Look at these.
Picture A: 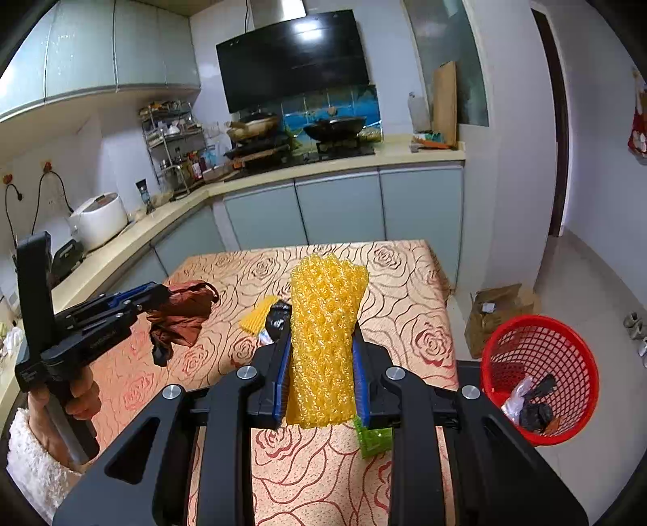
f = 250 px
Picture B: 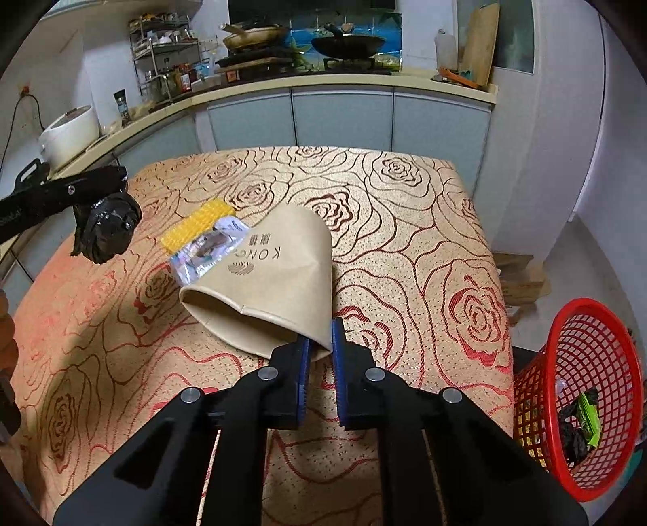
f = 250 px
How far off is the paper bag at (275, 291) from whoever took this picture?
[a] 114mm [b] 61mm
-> a
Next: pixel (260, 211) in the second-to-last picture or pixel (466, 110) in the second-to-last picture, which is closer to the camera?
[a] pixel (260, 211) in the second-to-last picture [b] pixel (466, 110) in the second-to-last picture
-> b
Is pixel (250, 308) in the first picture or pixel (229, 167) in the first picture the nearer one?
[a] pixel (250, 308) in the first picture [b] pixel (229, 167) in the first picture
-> a
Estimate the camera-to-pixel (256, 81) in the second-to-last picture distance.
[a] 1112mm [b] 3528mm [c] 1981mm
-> a
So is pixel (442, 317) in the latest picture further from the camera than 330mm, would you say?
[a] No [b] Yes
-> a
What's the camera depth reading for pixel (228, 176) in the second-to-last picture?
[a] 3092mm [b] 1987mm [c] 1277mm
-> c
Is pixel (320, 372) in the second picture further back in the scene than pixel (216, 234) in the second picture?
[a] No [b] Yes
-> a
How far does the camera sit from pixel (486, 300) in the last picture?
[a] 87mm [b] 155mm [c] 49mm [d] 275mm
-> b
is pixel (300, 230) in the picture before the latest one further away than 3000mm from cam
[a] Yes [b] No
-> b
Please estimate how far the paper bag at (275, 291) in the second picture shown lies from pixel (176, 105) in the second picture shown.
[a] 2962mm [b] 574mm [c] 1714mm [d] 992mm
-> d
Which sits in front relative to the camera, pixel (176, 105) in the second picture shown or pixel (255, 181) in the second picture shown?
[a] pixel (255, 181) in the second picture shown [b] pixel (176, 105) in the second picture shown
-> a
